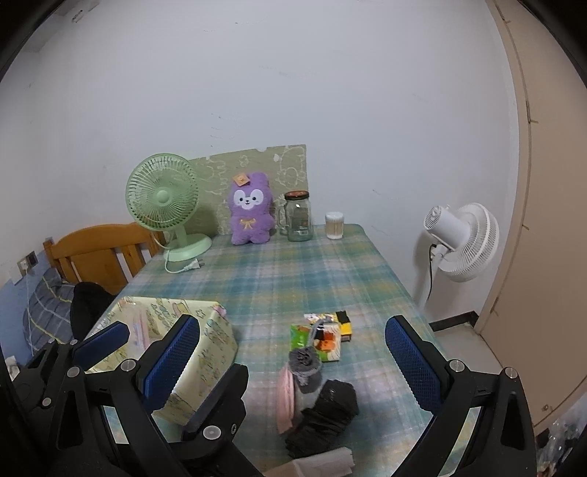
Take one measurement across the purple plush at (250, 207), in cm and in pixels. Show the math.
Physical span ≈ 12.2 cm
Edge pixels: (230, 210), (269, 206)
Span in pixels = sqrt((269 - 230)^2 + (210 - 206)^2) = 39 px
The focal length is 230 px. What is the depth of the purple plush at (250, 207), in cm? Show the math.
Depth = focal length * physical span / span in pixels = 230 * 12.2 / 39 = 71.9 cm
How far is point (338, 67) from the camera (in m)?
0.54
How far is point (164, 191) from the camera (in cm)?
50.4
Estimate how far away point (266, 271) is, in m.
0.55
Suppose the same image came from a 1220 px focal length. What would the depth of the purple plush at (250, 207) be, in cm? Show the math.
Depth = focal length * physical span / span in pixels = 1220 * 12.2 / 39 = 381.6 cm
